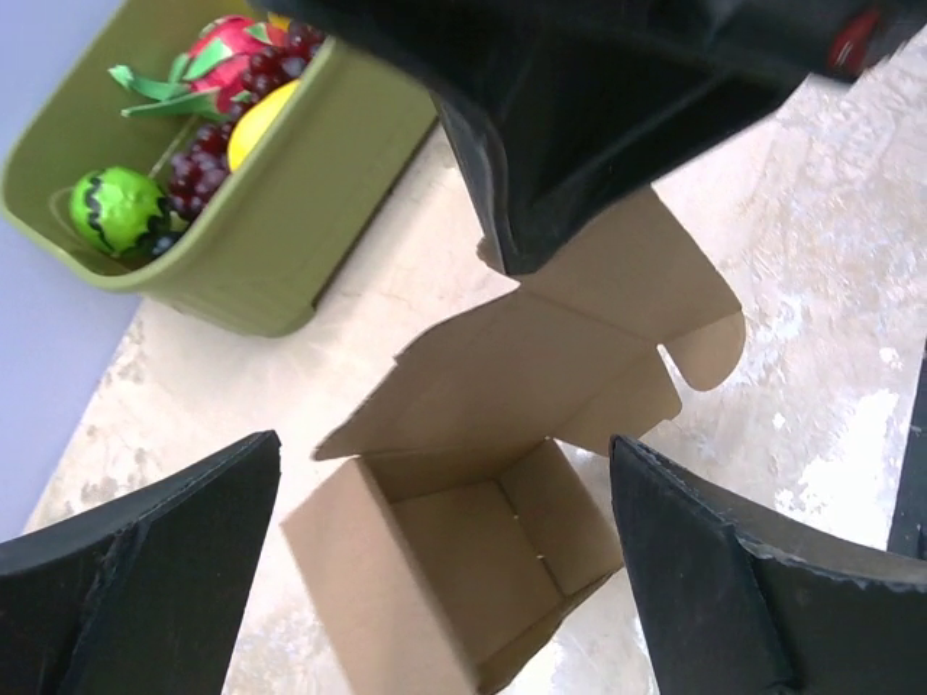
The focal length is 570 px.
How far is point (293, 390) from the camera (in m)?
0.510
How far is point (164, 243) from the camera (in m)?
0.507
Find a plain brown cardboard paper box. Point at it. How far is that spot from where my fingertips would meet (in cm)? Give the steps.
Where the fingertips would meet: pixel (441, 445), depth ≈ 14.8 cm
Plain brown cardboard paper box: pixel (449, 546), depth ≈ 29.2 cm
Forward = object depth - fingertip depth = 29.2 - 14.8 = 14.4 cm
Right of the fingertips ≈ -0.4 cm
Down from the fingertips ≈ 7.6 cm
Total distance = √(forward² + right² + down²) = √(14.4² + (-0.4)² + 7.6²) = 16.3 cm
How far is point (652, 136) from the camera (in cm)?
11.9
